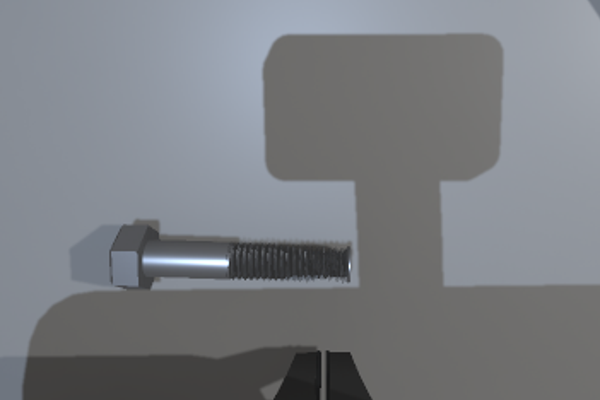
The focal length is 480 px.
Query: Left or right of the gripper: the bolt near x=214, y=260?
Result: Left
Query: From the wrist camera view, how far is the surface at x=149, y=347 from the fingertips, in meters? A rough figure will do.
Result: 0.04 m
